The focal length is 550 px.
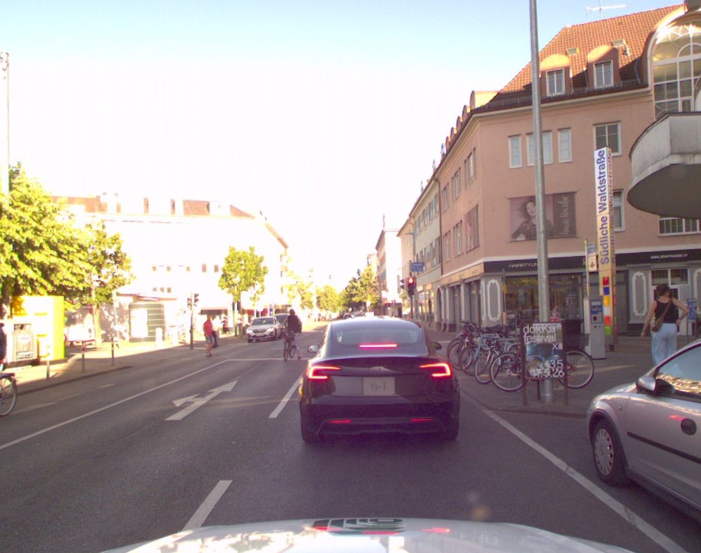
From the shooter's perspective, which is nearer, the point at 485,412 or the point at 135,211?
the point at 485,412

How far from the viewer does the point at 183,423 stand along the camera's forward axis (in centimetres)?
772

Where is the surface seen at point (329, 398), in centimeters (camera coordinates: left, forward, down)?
(22, 574, 128)

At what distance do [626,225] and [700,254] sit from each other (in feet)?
10.6

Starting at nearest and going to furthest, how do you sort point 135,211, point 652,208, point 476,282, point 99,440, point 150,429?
point 99,440
point 150,429
point 652,208
point 476,282
point 135,211

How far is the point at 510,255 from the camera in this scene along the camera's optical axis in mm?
27029

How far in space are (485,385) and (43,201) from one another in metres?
17.3

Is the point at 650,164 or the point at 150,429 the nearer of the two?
the point at 150,429

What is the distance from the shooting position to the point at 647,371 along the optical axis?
13.7ft

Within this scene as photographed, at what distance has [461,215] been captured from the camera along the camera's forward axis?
3277 cm

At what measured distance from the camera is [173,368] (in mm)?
17404

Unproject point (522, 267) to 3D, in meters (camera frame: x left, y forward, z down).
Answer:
(-8.30, 26.64, -0.36)

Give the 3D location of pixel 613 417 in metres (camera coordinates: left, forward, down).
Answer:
(-2.21, 4.57, 1.18)

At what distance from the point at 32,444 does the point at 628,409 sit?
6.79 m

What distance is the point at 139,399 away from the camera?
10.4 meters

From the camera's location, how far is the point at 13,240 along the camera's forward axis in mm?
18547

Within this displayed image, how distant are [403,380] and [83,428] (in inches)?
195

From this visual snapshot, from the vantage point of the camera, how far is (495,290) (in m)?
27.1

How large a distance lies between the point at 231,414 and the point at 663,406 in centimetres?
621

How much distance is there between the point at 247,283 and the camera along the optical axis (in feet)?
146

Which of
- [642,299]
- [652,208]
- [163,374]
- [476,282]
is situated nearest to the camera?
[652,208]

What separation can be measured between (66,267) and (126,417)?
1500cm

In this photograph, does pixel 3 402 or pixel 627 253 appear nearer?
pixel 3 402
